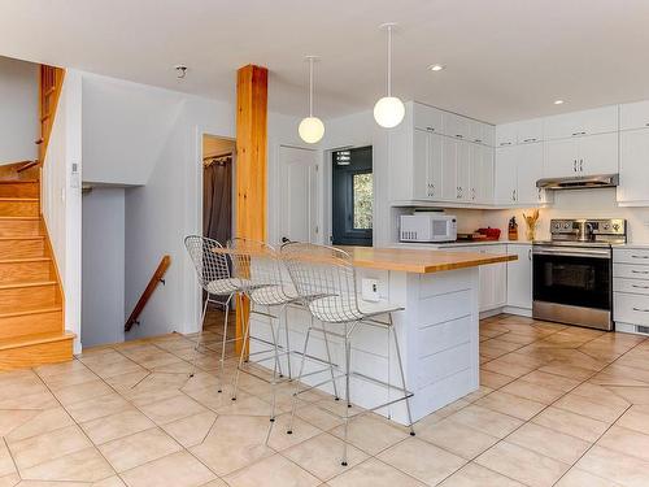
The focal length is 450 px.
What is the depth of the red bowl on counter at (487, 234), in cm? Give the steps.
Opposite edges: (476, 231), (500, 233)
Physical size ~ 32.0 cm
Size in pixels = sqrt((500 - 476)**2 + (233 - 231)**2) = 24 px
Distance from the camera = focal length * physical size / size in pixels = 450 * 32.0 / 24 = 600.0 cm
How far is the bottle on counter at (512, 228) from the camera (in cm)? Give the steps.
Opposite edges: (513, 215), (512, 240)
Physical size ~ 32.7 cm
Size in pixels = sqrt((513 - 512)**2 + (240 - 215)**2) = 25 px
Distance from the camera = focal length * physical size / size in pixels = 450 * 32.7 / 25 = 588.6 cm
